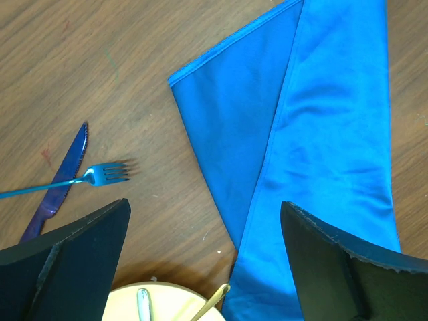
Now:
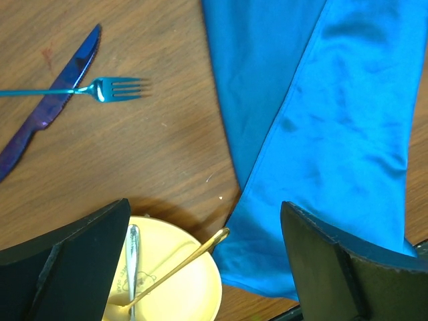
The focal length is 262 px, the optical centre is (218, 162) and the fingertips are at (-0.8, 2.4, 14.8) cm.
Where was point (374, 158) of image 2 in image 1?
[359, 201]
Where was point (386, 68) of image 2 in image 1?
[355, 120]
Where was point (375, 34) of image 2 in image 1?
[339, 91]
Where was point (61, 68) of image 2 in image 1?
[59, 163]
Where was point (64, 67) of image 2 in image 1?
[61, 162]
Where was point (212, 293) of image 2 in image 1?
out of view
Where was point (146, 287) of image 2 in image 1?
out of view
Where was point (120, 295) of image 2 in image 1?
out of view
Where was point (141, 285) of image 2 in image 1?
out of view
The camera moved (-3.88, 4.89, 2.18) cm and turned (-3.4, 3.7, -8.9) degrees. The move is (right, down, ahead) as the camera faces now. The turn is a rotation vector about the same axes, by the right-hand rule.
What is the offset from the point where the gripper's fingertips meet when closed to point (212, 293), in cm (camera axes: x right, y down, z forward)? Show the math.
Same point in image 1: out of view, so can't triangulate
Estimated depth ≈ 31.0 cm
Right of the camera = (x − centre x) × depth / focal length = (212 − 218) × 31.0 / 262 = -0.7 cm
Down from the camera = (y − centre y) × depth / focal length = (293 − 162) × 31.0 / 262 = 15.5 cm
From the fingertips = (right, down, depth) − fingertips = (-0.7, 15.5, 31.0) − (-0.8, 2.4, 14.8) = (0.1, 13.1, 16.2) cm
Is that point where the fingertips would close? no
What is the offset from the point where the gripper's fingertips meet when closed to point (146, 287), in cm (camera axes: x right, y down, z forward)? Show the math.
Same point in image 1: out of view, so can't triangulate
Estimated depth ≈ 31.5 cm
Right of the camera ≈ -8.7 cm
Down from the camera ≈ 15.2 cm
From the fingertips = (right, down, depth) − fingertips = (-8.7, 15.2, 31.5) − (-0.8, 2.4, 14.8) = (-7.9, 12.8, 16.7) cm
Is that point where the fingertips would close? no
